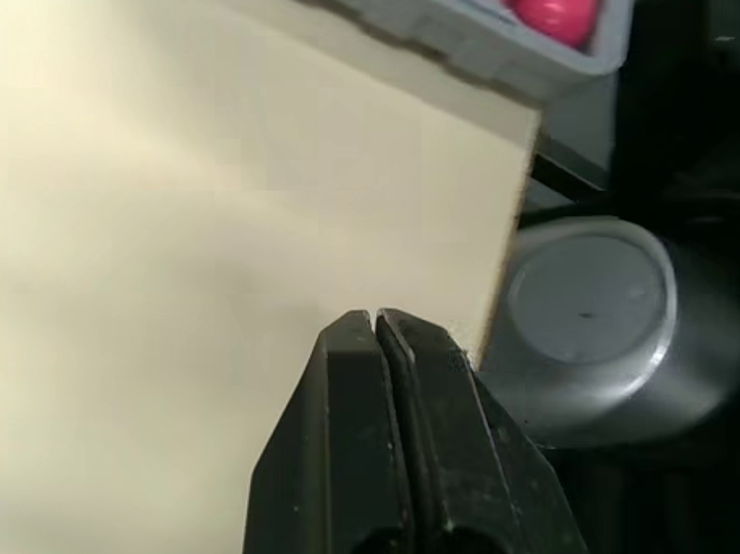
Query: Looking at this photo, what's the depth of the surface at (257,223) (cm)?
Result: 14.2 cm
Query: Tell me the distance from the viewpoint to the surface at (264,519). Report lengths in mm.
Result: 62 mm
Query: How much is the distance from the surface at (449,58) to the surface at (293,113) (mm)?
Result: 43 mm
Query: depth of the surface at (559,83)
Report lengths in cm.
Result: 16.5 cm
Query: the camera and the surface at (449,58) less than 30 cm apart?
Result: yes
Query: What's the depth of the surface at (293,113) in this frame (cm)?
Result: 15.4 cm
